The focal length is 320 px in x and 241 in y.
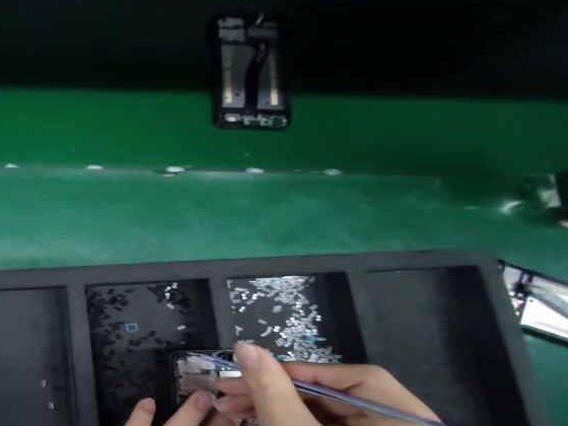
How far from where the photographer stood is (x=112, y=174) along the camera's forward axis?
317 mm

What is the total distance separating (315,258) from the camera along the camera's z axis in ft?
1.188

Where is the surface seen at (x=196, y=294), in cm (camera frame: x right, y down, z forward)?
(-4.9, 8.4, 30.2)

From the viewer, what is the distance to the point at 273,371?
205 millimetres

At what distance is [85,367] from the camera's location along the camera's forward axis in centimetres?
20.3

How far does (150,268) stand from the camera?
0.887ft

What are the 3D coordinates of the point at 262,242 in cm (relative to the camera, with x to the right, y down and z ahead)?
(-0.8, 3.2, 37.7)

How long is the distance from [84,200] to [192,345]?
0.193 metres

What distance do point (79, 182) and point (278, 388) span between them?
252 mm

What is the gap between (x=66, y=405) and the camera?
19.8 cm

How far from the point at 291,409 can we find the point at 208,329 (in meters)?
0.114

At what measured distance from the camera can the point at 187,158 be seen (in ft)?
1.243

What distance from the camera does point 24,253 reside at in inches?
9.04

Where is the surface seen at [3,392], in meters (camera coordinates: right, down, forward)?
(-0.163, 0.172, 0.169)

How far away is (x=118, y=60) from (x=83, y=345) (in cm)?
37.5

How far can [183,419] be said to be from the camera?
0.718 feet
